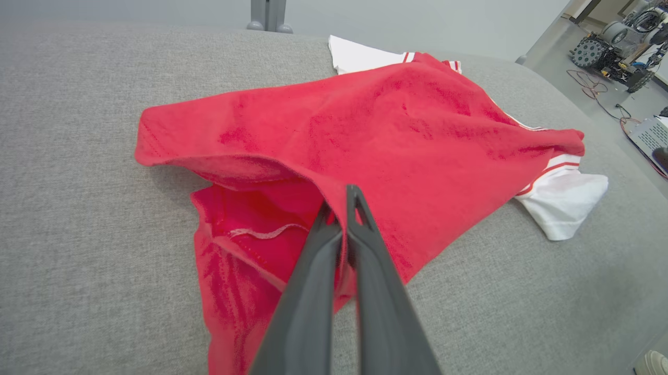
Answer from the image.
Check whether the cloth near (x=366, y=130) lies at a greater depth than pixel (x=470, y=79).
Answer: no
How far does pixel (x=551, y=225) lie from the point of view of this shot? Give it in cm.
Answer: 22.8 cm
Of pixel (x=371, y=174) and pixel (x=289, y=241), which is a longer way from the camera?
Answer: pixel (x=371, y=174)
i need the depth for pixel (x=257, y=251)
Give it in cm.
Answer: 15.0 cm
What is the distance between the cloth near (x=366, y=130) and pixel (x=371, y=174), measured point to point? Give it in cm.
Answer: 4.2 cm
